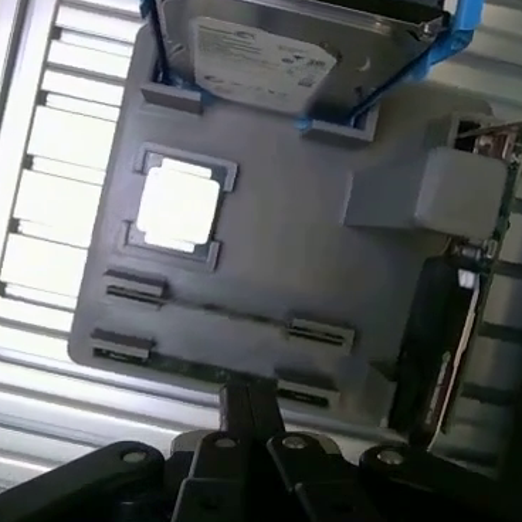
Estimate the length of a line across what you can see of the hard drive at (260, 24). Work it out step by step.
Physical size ~ 9.8 cm
Edges: (155, 0), (412, 60)
Apparent size = sqrt((412 - 155)**2 + (60 - 0)**2) = 264 px
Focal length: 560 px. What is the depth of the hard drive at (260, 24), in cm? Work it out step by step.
Distance from the camera = focal length * physical size / apparent size = 560 * 9.8 / 264 = 20.8 cm
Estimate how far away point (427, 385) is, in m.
0.265
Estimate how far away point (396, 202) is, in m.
0.228
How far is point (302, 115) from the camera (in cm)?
31.5
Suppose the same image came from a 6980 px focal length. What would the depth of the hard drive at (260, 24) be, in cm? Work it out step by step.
Distance from the camera = focal length * physical size / apparent size = 6980 * 9.8 / 264 = 259.1 cm
